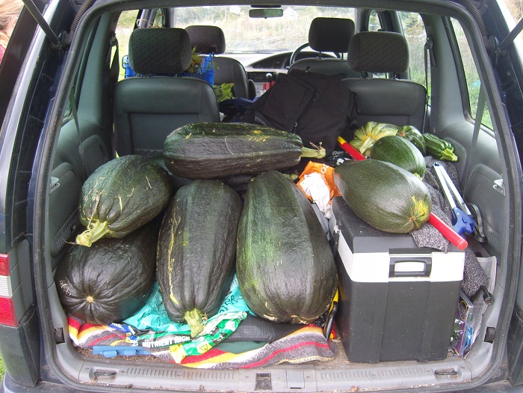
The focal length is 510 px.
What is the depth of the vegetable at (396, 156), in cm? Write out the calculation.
Edge pixels: (371, 147), (426, 169)
Actual span ≈ 20.6 cm
Apparent span = sqrt((426 - 371)^2 + (169 - 147)^2) = 59 px
Distance from the camera = focal length * actual span / apparent span = 510 * 20.6 / 59 = 178.1 cm
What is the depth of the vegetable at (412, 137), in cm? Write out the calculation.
Edge pixels: (397, 130), (426, 153)
Actual span ≈ 13.5 cm
Apparent span = sqrt((426 - 397)^2 + (153 - 130)^2) = 37 px
Distance from the camera = focal length * actual span / apparent span = 510 * 13.5 / 37 = 186.1 cm
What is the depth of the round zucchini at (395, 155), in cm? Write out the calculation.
Edge pixels: (371, 148), (425, 170)
Actual span ≈ 20.8 cm
Apparent span = sqrt((425 - 371)^2 + (170 - 148)^2) = 58 px
Distance from the camera = focal length * actual span / apparent span = 510 * 20.8 / 58 = 182.9 cm
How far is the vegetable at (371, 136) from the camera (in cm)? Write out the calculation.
Edge pixels: (357, 150), (393, 124)
Actual span ≈ 16.9 cm
Apparent span = sqrt((393 - 357)^2 + (150 - 124)^2) = 44 px
Distance from the camera = focal length * actual span / apparent span = 510 * 16.9 / 44 = 195.9 cm
